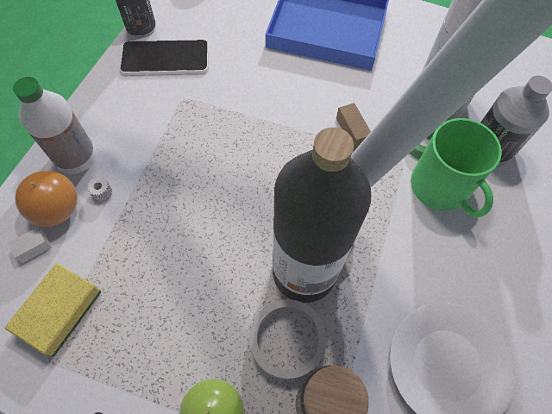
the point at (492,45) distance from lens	279mm
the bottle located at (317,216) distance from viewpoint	386mm
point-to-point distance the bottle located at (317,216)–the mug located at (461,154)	381mm
